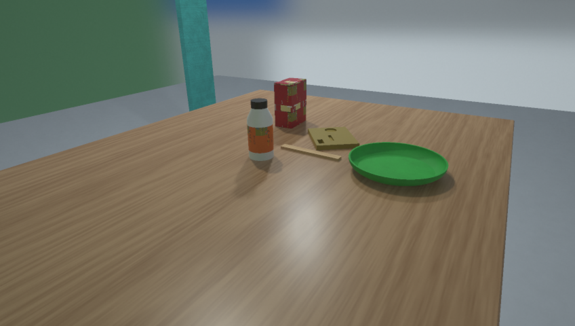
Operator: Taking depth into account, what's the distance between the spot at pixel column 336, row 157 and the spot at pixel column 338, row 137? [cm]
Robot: 9.6
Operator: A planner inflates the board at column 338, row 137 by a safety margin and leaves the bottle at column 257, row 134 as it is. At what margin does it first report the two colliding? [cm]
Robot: 8.6
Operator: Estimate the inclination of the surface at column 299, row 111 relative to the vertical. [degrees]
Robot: 0
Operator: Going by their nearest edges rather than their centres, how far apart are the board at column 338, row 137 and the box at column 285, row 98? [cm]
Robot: 4.4
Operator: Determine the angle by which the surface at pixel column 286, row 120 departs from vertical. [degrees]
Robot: 0
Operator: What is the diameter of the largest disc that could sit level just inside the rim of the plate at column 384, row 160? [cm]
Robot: 15.5
